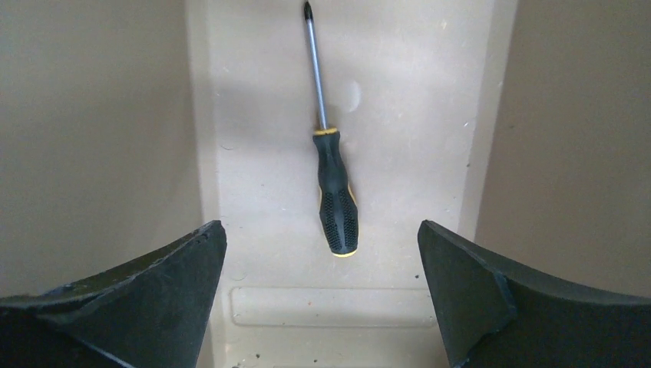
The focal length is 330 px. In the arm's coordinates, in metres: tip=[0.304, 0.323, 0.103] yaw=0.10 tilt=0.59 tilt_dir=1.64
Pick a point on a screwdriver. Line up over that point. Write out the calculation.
Screwdriver: at (338, 207)
Going straight down, the gripper lands at: (322, 186)
Offset right in the image ≈ 0.010 m
Offset up in the image ≈ -0.012 m
Image right, in the arm's axes = (cos(yaw), sin(yaw)) = (cos(0.10), sin(0.10)) = (0.995, 0.100)
Image up, in the arm's axes = (-sin(yaw), cos(yaw)) = (-0.100, 0.995)
Move = offset right × image right + offset up × image up = 0.010 × (0.995, 0.100) + (-0.012) × (-0.100, 0.995) = (0.011, -0.011) m
Target = tip + move = (0.304, 0.323) + (0.011, -0.011) = (0.315, 0.312) m
Length of the move = √(0.011² + (-0.011)²) = 0.016 m
Lined up before the move (within 0.02 m)? 0.016 < 0.02, so yes
